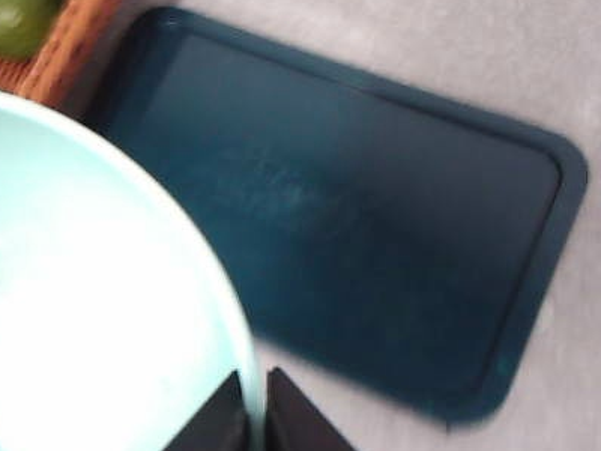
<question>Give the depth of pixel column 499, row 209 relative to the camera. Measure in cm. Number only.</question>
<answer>35.6</answer>
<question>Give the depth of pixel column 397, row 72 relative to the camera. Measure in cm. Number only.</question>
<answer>38.3</answer>
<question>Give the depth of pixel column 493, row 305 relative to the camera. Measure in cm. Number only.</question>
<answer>34.4</answer>
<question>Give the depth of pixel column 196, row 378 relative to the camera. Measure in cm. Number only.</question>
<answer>14.8</answer>
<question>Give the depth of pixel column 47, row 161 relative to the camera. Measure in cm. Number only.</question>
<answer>13.1</answer>
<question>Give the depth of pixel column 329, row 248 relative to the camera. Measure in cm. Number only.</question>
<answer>35.8</answer>
